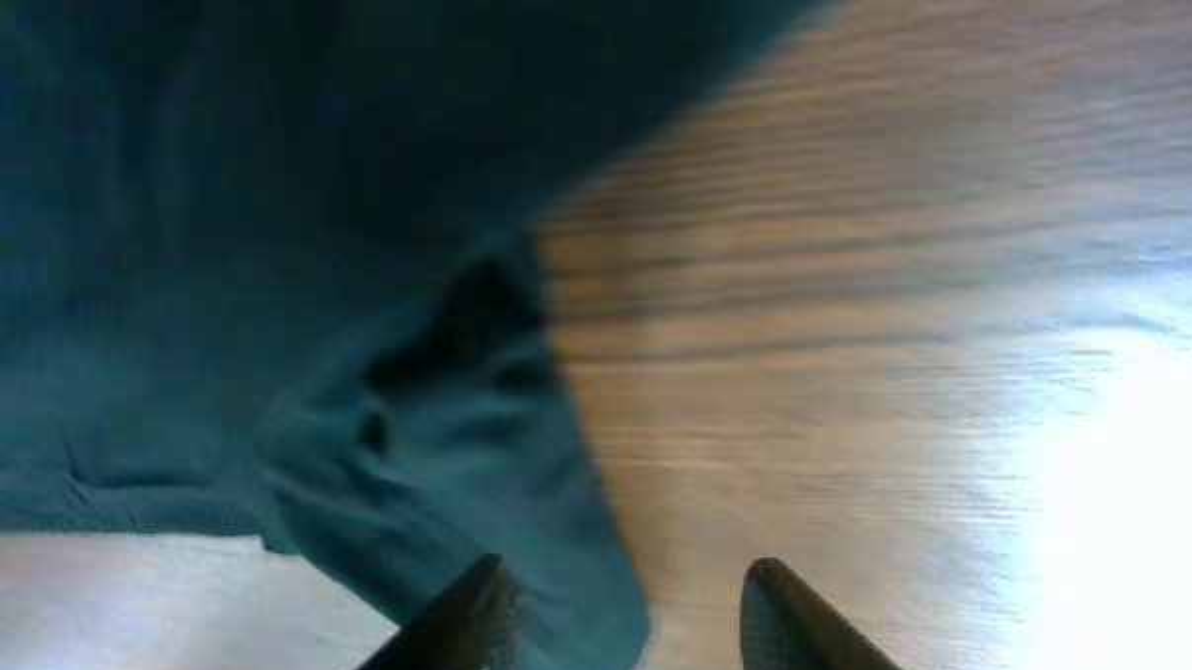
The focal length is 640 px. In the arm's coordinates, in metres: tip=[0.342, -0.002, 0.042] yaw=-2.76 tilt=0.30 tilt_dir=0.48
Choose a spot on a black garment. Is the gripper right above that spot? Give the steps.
Black garment: pixel (287, 161)
Spot straight below the gripper: (699, 414)
Offset right in the image ≈ -0.096 m
Offset up in the image ≈ 0.048 m
Image right, in the arm's axes = (cos(yaw), sin(yaw)) = (cos(-2.76), sin(-2.76)) = (-0.928, -0.372)
Image up, in the arm's axes = (-sin(yaw), cos(yaw)) = (0.372, -0.928)
Move = offset right × image right + offset up × image up = -0.096 × (-0.928, -0.372) + 0.048 × (0.372, -0.928) = (0.107, -0.009) m
Target = tip + move = (0.342, -0.002) + (0.107, -0.009) = (0.449, -0.011) m
Length of the move = √(0.107² + (-0.009)²) = 0.107 m
Lined up (within 0.02 m)? 0.107 ≥ 0.02, so no
